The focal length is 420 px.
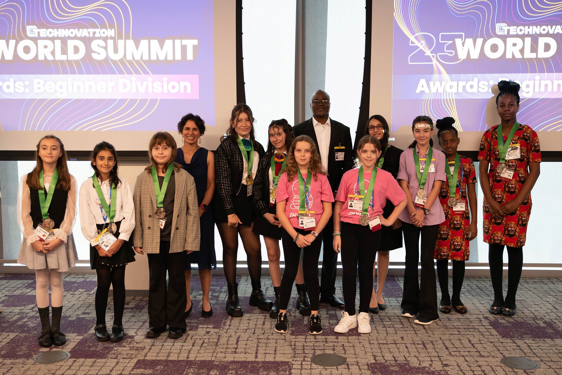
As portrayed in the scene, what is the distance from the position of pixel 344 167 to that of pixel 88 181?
194cm

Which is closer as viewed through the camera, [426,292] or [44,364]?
[44,364]

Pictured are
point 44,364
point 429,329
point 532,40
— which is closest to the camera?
point 44,364

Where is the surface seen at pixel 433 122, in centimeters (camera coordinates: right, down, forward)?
(139, -59, 379)

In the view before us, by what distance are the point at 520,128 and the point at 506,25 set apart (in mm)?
1091

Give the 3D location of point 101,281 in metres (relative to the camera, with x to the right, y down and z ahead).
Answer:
(-1.20, 0.63, 2.79)

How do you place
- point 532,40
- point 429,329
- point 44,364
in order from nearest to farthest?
point 44,364 → point 429,329 → point 532,40

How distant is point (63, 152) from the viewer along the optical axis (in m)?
2.86

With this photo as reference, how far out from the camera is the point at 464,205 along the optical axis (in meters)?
3.26

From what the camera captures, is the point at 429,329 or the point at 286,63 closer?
the point at 429,329

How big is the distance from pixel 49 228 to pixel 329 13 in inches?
122

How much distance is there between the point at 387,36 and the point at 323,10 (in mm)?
701

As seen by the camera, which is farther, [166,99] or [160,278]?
[166,99]

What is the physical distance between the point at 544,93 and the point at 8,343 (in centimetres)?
474

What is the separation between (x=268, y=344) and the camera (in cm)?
275

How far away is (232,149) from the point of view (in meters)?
3.25

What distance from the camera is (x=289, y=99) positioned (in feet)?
13.6

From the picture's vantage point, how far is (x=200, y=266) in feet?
10.6

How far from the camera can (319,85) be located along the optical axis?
416 cm

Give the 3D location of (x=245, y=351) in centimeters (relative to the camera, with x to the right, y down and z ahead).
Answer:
(-22, 104, 264)

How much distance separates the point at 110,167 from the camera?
9.20ft

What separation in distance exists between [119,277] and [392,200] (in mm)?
1966

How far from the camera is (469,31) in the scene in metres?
3.78
